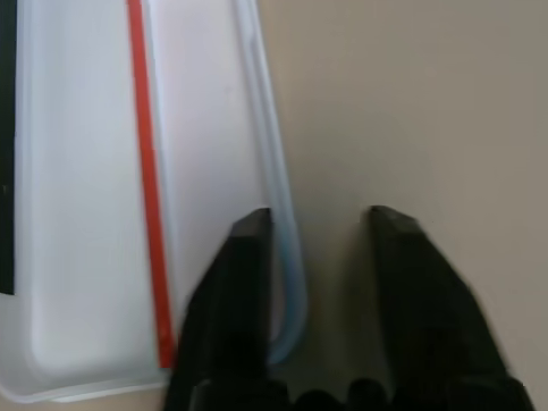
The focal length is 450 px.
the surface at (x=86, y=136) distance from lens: 132 millimetres
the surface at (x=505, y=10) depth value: 128 millimetres
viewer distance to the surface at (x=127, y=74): 134 millimetres
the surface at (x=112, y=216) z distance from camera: 124 millimetres
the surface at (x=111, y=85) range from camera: 134 millimetres
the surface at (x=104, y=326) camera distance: 117 millimetres
